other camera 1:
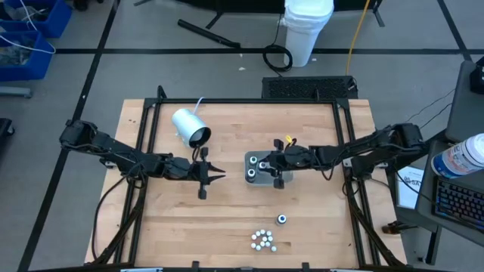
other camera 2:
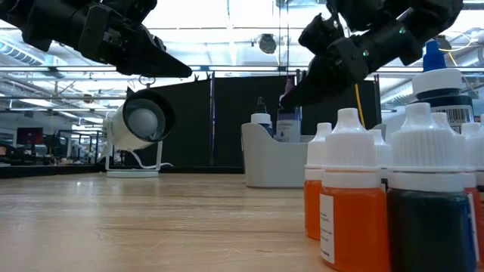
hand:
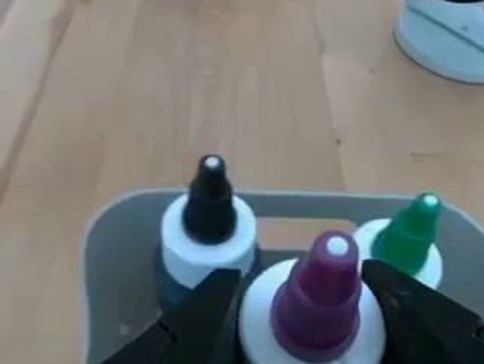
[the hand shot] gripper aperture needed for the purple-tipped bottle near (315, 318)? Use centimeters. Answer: 1.3 centimeters or so.
